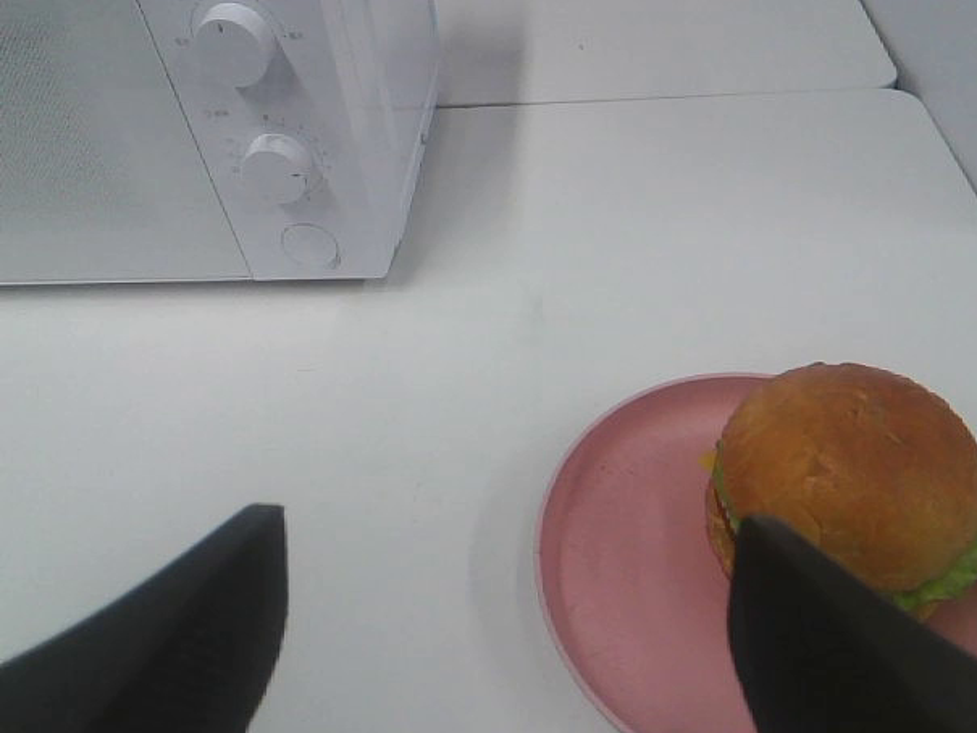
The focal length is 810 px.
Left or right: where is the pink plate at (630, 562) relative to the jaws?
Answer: Hmm, right.
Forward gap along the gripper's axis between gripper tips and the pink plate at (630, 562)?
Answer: It's 0.226 meters.
